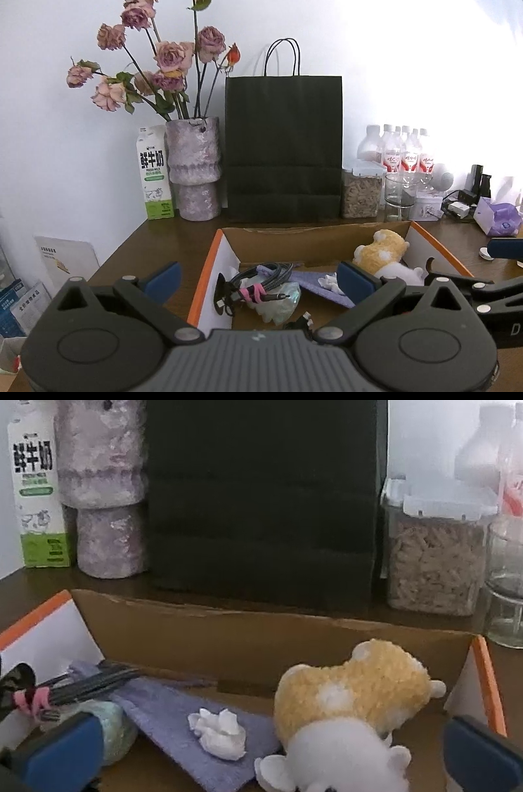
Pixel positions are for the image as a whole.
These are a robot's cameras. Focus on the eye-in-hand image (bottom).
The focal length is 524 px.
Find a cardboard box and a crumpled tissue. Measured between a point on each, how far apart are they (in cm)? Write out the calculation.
Cardboard box: at (275, 632), depth ≈ 38.6 cm
Crumpled tissue: at (216, 730), depth ≈ 32.3 cm
Offset across the image ≈ 6.9 cm
Depth offset = 38.6 − 32.3 = 6.3 cm
Total distance = √(offset across the image² + depth offset²) = √(6.9² + 6.3²) = 9.3 cm
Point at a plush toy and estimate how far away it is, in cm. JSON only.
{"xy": [348, 737], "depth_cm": 28.4}
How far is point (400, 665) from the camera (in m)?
0.323
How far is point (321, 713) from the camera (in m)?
0.300
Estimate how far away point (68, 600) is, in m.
0.415
